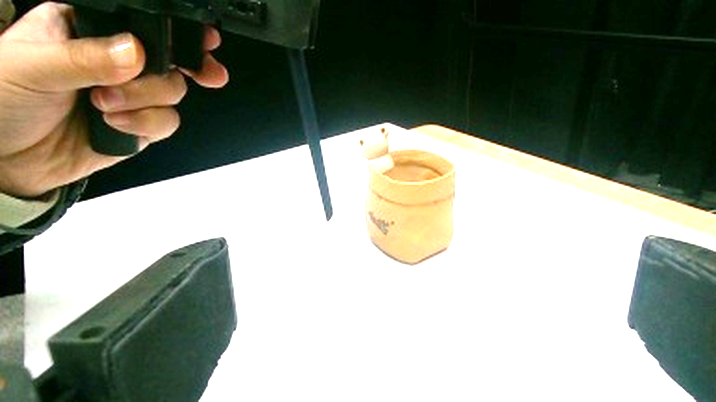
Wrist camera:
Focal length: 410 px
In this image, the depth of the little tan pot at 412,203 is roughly 31.8 cm.
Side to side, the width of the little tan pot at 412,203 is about 7.6 cm.
